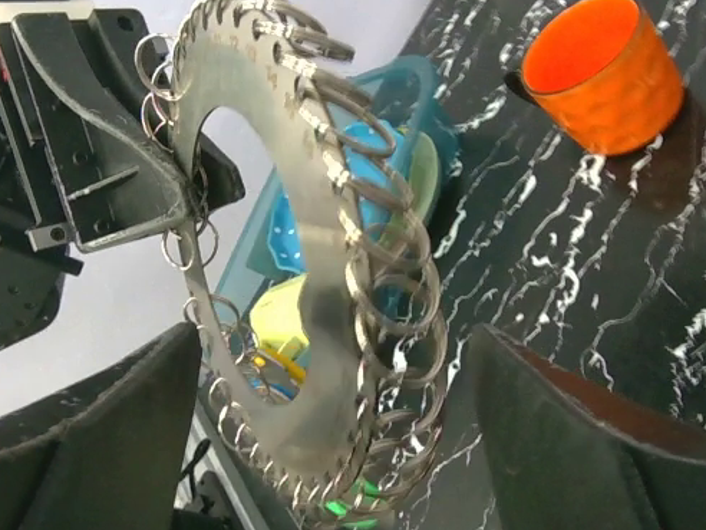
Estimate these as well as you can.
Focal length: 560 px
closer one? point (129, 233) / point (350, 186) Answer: point (350, 186)
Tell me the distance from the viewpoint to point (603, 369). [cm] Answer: 36.6
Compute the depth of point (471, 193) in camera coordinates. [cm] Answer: 53.7
